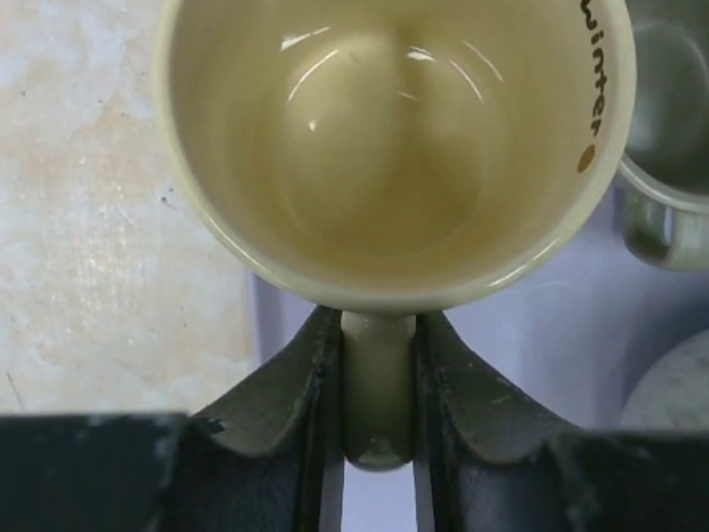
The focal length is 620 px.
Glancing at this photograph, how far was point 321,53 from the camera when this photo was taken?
0.14m

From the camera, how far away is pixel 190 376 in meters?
0.22

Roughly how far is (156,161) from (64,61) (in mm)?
44

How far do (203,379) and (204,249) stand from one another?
1.79 inches

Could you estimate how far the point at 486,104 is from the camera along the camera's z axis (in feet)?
0.45

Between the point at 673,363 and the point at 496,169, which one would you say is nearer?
the point at 496,169

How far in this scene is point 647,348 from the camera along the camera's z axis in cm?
20.9

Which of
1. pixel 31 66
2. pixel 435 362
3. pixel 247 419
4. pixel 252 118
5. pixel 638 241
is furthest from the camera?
pixel 31 66

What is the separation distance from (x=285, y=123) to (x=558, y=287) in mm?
115

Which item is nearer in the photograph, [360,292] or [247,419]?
[247,419]

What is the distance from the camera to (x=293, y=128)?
13.7cm

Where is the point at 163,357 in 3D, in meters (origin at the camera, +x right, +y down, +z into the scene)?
(-0.065, 0.031, 0.218)

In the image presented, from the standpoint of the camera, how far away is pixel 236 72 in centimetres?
12.0

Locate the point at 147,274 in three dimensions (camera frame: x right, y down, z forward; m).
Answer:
(-0.070, 0.003, 0.213)

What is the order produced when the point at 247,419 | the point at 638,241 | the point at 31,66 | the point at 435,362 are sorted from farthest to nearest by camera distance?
the point at 31,66 → the point at 638,241 → the point at 435,362 → the point at 247,419

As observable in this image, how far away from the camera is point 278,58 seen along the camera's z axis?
13.0cm

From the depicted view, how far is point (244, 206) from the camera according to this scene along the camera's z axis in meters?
0.12

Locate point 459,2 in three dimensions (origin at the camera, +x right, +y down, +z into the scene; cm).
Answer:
(2.2, -5.4, 12.4)

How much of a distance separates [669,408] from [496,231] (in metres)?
0.09

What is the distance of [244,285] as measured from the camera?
0.21 meters

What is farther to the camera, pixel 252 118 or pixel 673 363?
pixel 673 363

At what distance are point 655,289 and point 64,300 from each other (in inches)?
7.88

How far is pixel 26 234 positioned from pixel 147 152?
0.05m
